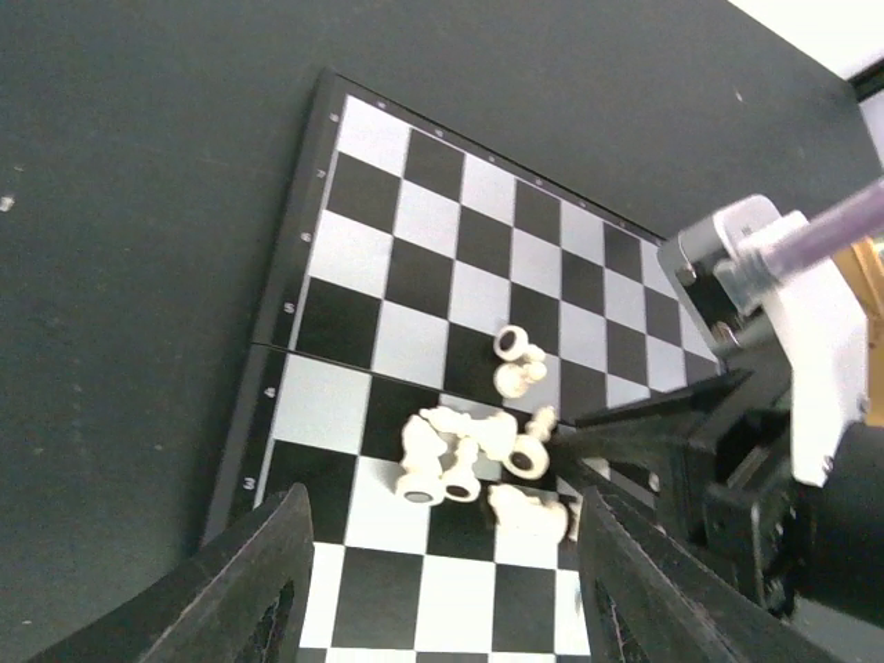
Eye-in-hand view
Could you estimate how far the white pawn located at (421, 486) is from the fingertips of the gripper?
A: 11.9 inches B: 6.8 inches C: 3.9 inches

C

